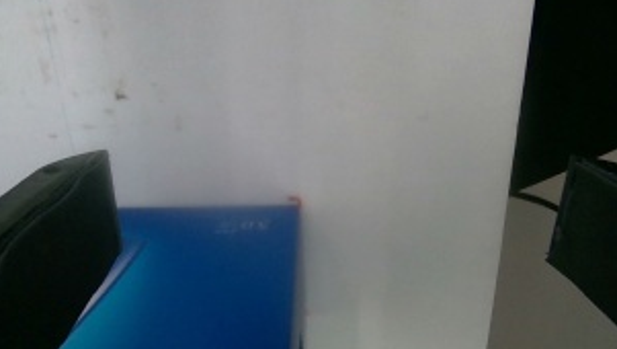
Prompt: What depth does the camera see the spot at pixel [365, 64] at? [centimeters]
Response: 27.6cm.

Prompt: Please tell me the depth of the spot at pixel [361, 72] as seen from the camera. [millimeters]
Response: 278mm.

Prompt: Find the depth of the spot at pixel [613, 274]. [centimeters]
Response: 8.0cm.

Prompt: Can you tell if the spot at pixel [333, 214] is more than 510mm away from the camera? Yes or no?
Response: No.

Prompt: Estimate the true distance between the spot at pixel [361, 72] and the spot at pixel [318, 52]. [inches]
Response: 1.2in.

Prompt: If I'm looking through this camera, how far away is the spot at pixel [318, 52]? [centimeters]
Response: 27.3cm.

